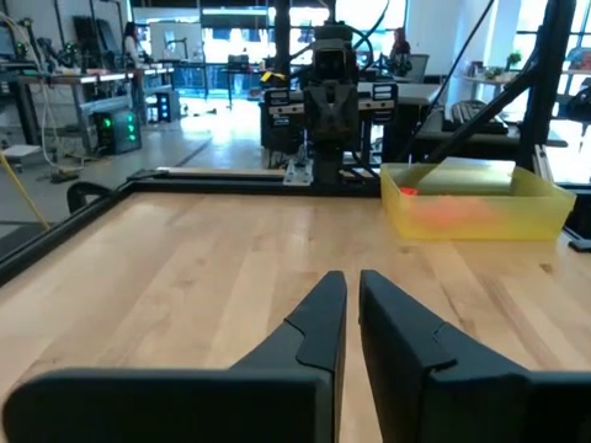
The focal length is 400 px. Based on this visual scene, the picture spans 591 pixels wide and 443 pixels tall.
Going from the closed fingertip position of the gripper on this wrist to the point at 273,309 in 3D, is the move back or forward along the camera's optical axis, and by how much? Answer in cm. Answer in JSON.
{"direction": "forward", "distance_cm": 29.7}

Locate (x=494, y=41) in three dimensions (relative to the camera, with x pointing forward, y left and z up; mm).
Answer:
(4653, -2384, 2161)

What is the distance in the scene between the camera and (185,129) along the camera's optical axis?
16.813 ft

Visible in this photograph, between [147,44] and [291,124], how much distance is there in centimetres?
470.3

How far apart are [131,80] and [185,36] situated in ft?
2.817

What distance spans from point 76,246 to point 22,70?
178.48 inches

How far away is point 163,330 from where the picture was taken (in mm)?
374

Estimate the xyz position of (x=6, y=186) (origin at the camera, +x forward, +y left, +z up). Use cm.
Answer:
(348.2, 245.4, 29.8)

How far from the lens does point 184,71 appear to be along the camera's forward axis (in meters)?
4.891

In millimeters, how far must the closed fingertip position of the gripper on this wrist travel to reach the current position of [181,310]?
330

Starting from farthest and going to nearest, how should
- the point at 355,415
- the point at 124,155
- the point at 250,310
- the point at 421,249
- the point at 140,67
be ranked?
the point at 140,67, the point at 124,155, the point at 421,249, the point at 250,310, the point at 355,415

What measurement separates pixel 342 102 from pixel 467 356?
493mm

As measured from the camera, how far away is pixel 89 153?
14.031 feet

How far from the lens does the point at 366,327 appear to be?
9.2cm

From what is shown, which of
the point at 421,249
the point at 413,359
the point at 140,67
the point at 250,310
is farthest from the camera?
the point at 140,67

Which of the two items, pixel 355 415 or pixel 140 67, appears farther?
pixel 140 67

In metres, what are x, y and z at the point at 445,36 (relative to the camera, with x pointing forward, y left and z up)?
(4.455, -1.705, 2.109)

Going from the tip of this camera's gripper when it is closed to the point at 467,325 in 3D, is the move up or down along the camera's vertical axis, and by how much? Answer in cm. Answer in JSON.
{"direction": "down", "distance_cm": 8.0}

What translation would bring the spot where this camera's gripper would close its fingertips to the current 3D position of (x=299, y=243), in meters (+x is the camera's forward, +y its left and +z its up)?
(0.442, 0.009, -0.010)

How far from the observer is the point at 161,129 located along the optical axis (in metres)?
5.150

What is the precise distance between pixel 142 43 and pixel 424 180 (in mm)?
4730

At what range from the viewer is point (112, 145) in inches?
170.99

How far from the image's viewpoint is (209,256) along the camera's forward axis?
0.512 m

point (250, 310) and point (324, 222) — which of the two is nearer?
point (250, 310)

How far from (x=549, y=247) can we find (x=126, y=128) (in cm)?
457.9

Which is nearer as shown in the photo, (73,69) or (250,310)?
(250,310)

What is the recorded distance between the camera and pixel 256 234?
57.8 cm
